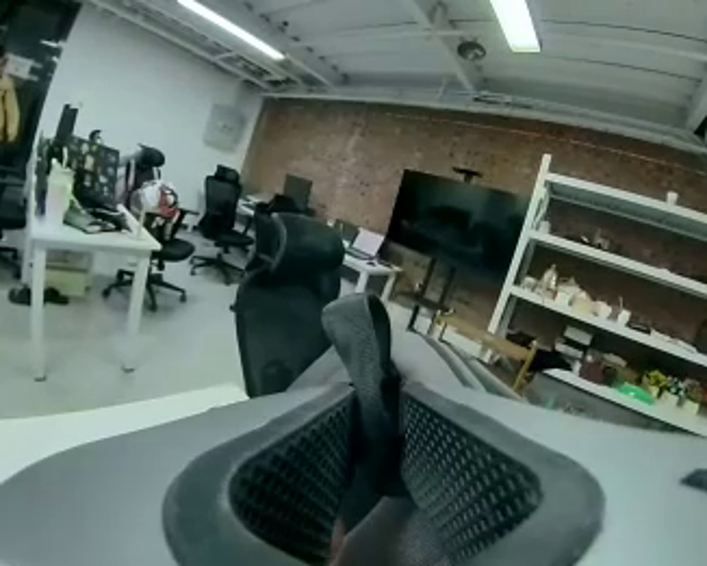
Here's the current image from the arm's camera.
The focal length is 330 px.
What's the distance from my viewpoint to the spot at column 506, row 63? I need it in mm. About 2433 mm.
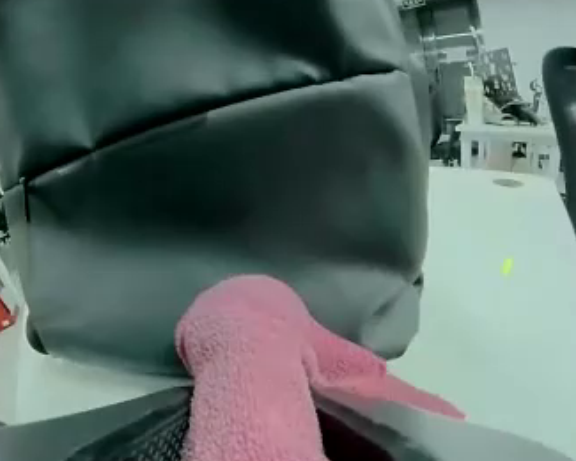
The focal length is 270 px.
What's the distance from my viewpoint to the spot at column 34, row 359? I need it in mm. About 211 mm.
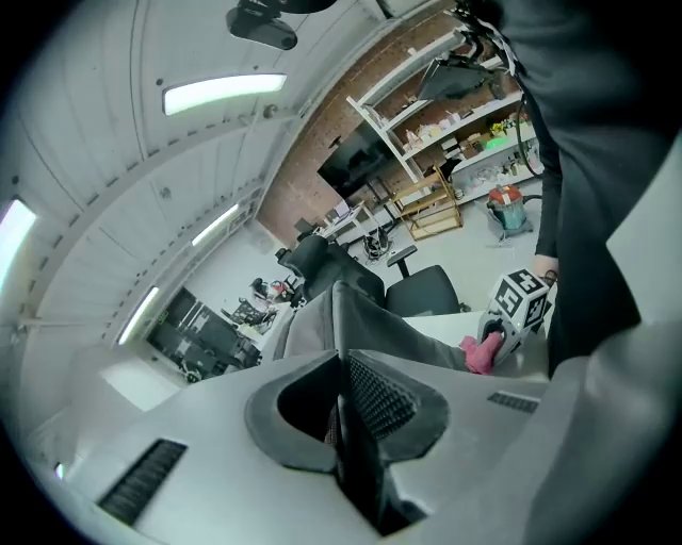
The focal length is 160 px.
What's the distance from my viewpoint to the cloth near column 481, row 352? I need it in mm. About 246 mm.
